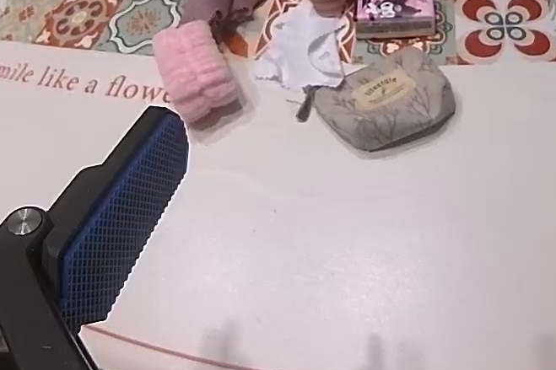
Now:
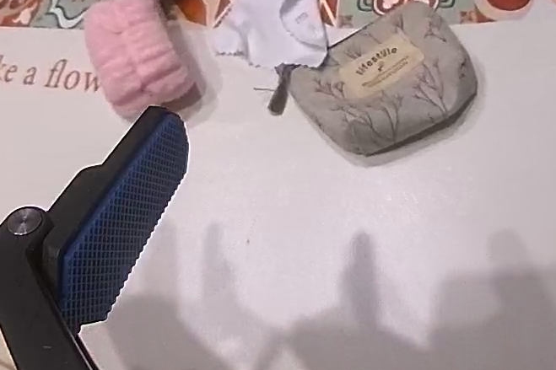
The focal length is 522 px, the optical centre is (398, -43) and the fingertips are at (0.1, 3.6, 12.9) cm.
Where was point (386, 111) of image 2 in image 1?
[387, 117]
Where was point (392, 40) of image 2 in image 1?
[393, 72]
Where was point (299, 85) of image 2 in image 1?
[321, 100]
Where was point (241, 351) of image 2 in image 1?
[271, 299]
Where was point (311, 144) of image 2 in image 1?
[328, 143]
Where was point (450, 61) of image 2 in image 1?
[435, 86]
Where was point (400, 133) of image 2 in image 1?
[396, 134]
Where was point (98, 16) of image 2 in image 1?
[166, 39]
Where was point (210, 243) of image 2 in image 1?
[247, 215]
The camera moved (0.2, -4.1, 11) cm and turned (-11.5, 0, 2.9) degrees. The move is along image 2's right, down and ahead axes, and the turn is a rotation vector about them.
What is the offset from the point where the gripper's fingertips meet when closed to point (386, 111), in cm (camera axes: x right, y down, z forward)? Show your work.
Same point in image 1: (387, 117)
Lens distortion: small
Without the rotation = (387, 117) rotated by (11.5, 0, -2.9) degrees = (393, 8)
Parallax in y = 8 − 111 = -103 px
Pixels from centre = 8 − (-43) = 51 px
Depth = (focal length × move down − pixels from centre × move ahead) / parallax = (522 × (-4.1) − 51 × 11) / (-103) = (-2140.2 − 561) / (-103) = -2701.2 / (-103) = 26.2 cm
Right of the camera ≈ -0.6 cm
Down from the camera ≈ 8.0 cm
Offset = (right, down, depth) − fingertips = (-0.6, 8.0, 26.2) − (0.1, 3.6, 12.9) = (-0.7, 4.4, 13.3) cm
Between the fingers? no
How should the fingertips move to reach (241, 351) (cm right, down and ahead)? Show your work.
Same point in image 1: (271, 299)
Lens distortion: too large to triangulate
Depth ≈ 19.6 cm
Right of the camera ≈ -7.8 cm
Down from the camera ≈ 19.7 cm
Offset = (right, down, depth) − fingertips = (-7.8, 19.7, 19.6) − (0.1, 3.6, 12.9) = (-7.9, 16.1, 6.7) cm
Between the fingers? no
